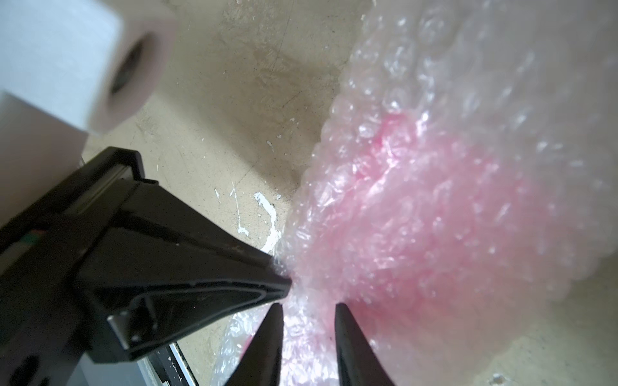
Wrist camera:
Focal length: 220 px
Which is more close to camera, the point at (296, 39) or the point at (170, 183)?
point at (296, 39)
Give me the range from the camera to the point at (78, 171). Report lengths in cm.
9.5
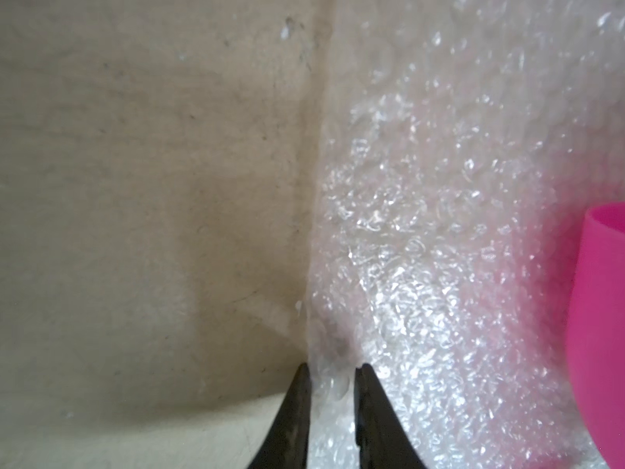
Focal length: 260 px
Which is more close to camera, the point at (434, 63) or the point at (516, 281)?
point at (434, 63)
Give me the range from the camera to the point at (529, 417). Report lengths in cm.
11.7
